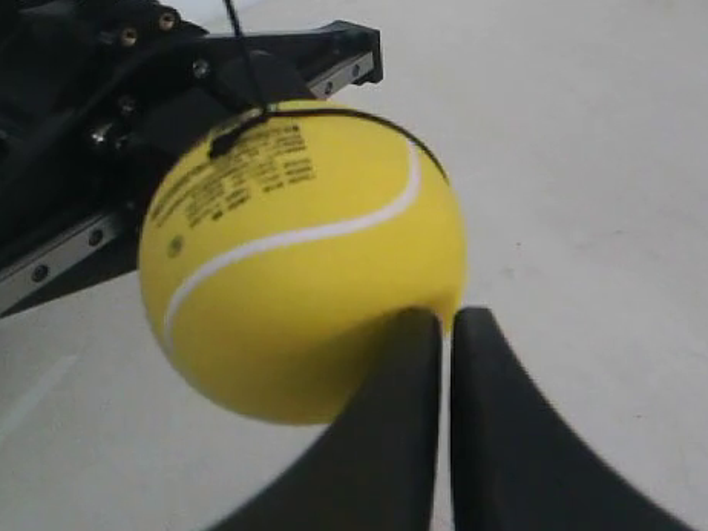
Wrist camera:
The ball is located 3 cm from the end effector's fingertips.
